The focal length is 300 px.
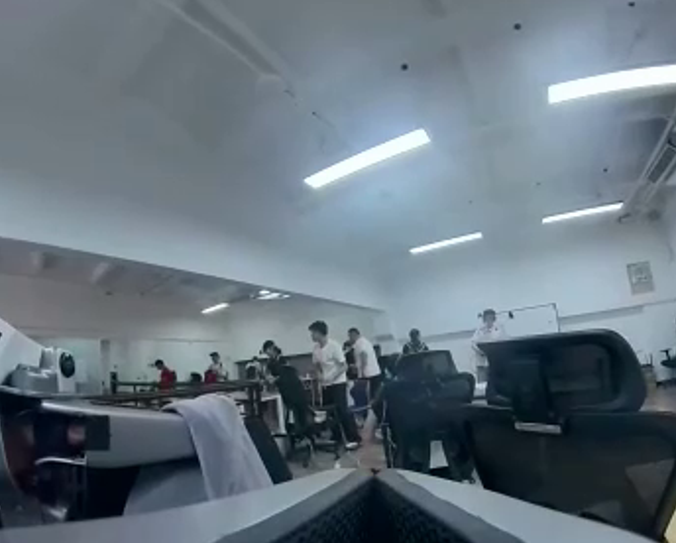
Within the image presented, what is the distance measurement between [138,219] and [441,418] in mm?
3376

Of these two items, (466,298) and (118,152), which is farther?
(466,298)

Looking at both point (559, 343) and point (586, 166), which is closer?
point (559, 343)

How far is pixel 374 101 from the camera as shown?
3.078 meters

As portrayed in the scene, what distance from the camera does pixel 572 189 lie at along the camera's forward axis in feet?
13.088

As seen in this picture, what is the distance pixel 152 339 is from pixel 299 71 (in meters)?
4.792

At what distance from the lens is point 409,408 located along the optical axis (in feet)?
5.378

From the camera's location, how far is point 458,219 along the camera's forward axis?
516.2cm

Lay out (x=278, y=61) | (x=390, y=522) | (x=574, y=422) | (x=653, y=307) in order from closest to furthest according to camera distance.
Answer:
1. (x=390, y=522)
2. (x=574, y=422)
3. (x=278, y=61)
4. (x=653, y=307)

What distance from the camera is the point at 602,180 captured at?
360.4 centimetres

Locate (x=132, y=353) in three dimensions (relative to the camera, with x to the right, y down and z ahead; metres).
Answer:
(-3.688, 1.302, 4.705)

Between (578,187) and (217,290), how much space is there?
21.514 ft

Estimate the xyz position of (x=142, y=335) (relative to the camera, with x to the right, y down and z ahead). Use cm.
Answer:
(-354.4, 102.1, 487.3)

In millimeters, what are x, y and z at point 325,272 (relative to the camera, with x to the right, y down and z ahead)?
(-219, 12, 5103)

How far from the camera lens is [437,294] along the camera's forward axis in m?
5.583

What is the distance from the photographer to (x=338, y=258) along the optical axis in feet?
17.913

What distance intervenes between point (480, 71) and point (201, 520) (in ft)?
11.731

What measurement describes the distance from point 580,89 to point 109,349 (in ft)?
23.151

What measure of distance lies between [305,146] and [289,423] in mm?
3374

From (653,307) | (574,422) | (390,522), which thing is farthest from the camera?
(653,307)

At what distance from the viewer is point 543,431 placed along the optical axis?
0.429 metres

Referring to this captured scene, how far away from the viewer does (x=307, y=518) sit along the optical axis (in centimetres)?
6.7

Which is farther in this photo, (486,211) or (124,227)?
(486,211)
